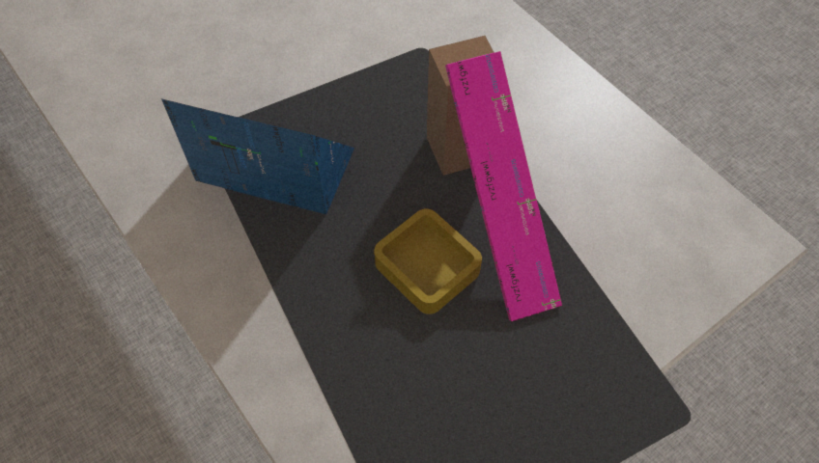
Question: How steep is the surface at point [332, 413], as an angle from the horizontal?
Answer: 4 deg

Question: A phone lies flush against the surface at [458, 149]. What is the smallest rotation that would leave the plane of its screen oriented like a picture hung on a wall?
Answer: 0 deg

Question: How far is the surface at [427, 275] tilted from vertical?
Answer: 90 deg

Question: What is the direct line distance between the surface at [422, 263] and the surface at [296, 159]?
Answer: 15.4 cm

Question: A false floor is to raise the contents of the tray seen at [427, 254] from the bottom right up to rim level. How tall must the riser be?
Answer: 1.7 cm

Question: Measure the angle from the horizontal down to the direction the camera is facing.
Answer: 59 deg

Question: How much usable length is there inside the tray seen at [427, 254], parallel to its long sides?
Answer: 6.8 cm

